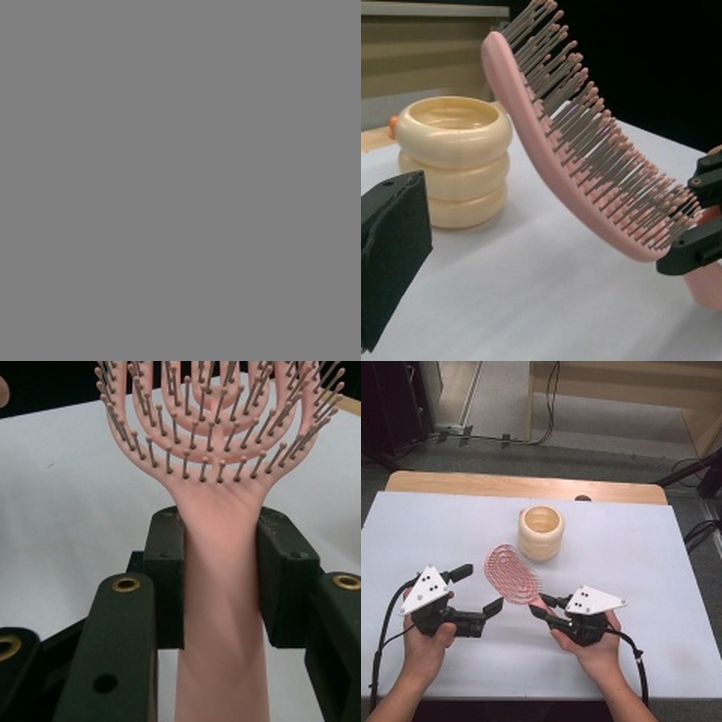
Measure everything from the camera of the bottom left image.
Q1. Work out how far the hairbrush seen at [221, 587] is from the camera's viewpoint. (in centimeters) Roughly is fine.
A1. 9 centimeters

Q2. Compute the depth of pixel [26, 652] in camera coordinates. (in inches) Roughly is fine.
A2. 2 inches

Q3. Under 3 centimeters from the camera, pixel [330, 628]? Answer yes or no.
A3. No

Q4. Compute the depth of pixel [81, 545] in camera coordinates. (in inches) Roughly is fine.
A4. 10 inches

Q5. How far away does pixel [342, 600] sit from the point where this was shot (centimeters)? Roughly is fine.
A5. 7 centimeters

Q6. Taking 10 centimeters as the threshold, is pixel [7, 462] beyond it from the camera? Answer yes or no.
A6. Yes

